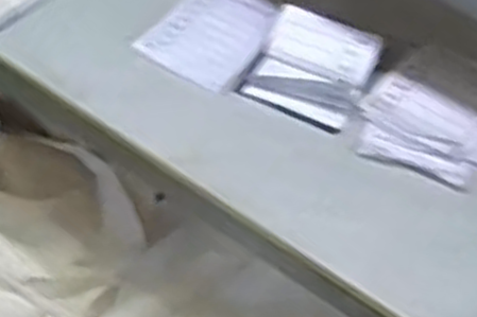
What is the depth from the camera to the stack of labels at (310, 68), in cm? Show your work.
Edge pixels: (264, 47), (364, 89)
Actual size across the view ≈ 8.8 cm
Size in the image = sqrt((364 - 264)^2 + (89 - 47)^2) = 108 px
Focal length ≈ 830 px
Depth = focal length * actual size / size in the image = 830 * 8.8 / 108 = 67.6 cm
